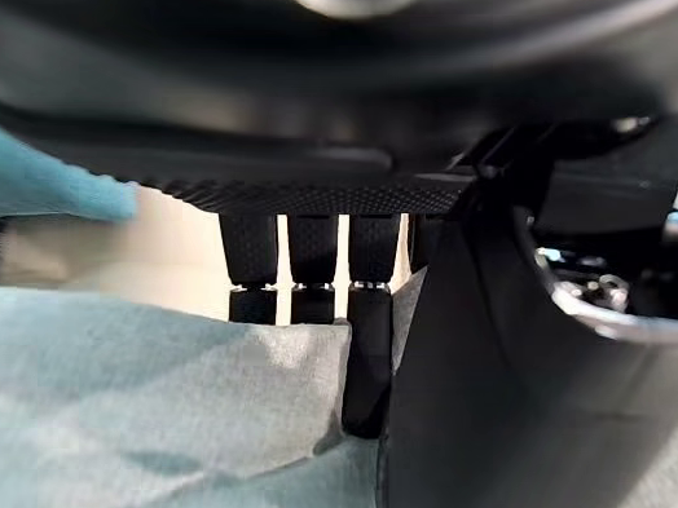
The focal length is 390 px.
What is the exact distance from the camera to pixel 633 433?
0.061m

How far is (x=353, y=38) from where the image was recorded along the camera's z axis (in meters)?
0.046

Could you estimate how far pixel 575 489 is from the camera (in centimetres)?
6.8

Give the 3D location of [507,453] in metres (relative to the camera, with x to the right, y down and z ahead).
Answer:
(0.030, 0.035, 0.069)

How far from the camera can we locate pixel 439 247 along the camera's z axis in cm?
8.2

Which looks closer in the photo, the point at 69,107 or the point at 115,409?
the point at 69,107

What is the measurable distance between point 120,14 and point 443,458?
91 mm

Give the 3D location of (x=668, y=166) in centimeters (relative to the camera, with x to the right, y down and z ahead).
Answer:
(5.2, -1.4, 6.1)

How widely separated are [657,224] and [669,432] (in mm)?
35

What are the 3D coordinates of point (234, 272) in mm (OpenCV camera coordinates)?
(-36, 6, 137)

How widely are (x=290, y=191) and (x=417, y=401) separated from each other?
5.6 centimetres

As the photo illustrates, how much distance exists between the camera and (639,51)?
0.046 m

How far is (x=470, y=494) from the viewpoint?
78 millimetres

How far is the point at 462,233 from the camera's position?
7.5 centimetres

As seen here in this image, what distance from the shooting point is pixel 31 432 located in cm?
11.3

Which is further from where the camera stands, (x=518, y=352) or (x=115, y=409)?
(x=115, y=409)

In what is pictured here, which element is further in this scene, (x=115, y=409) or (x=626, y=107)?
(x=115, y=409)

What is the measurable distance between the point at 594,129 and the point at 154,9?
0.208ft

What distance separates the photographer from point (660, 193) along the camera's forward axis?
6.3cm

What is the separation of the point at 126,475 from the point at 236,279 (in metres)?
0.065
